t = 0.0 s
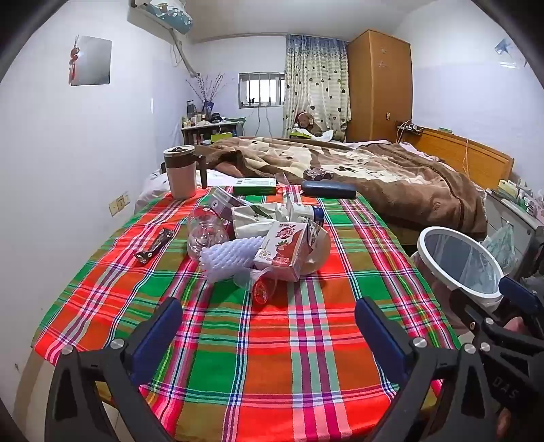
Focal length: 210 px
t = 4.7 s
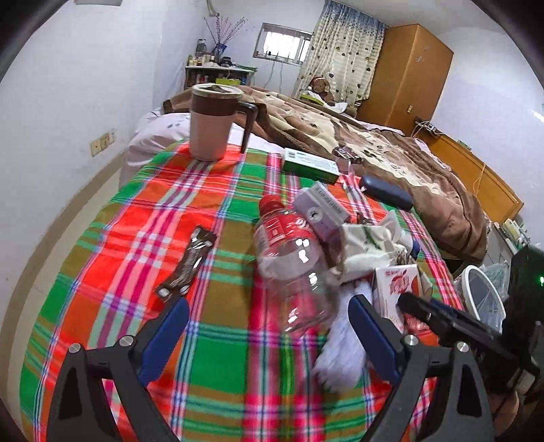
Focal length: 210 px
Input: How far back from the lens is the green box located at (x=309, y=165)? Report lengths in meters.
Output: 0.369
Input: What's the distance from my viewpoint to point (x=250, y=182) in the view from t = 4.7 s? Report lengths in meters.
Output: 0.320
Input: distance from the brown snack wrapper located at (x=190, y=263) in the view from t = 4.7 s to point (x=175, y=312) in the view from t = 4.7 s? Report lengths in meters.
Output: 0.097
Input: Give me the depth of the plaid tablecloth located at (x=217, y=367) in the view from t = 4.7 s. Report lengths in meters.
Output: 0.135
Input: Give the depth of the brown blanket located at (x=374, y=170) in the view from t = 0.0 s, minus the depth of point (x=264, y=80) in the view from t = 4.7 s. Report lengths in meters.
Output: -0.979
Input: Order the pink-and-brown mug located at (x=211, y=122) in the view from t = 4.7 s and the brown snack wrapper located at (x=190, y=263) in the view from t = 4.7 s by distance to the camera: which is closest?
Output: brown snack wrapper
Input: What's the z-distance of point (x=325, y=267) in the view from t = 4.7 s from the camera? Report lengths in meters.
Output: 0.164
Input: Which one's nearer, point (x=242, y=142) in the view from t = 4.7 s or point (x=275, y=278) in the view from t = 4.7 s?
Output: point (x=275, y=278) in the view from t = 4.7 s
